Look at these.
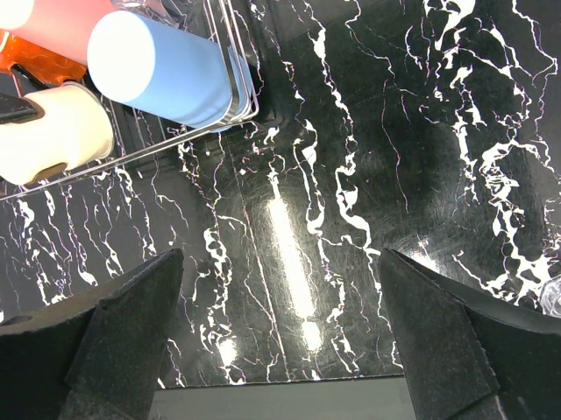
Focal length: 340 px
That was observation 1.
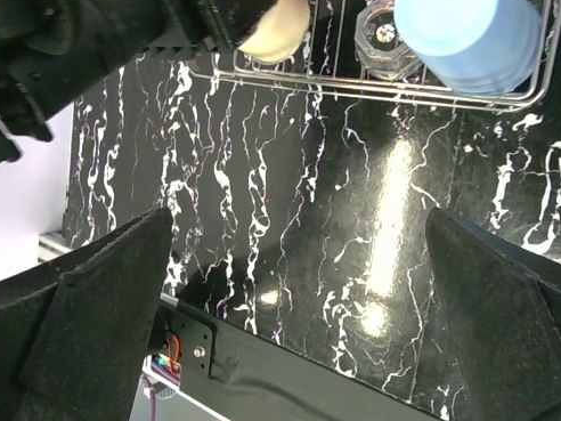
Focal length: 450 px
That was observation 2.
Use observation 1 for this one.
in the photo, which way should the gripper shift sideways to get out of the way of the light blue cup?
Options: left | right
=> right
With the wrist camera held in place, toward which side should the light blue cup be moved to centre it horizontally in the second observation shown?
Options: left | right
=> left
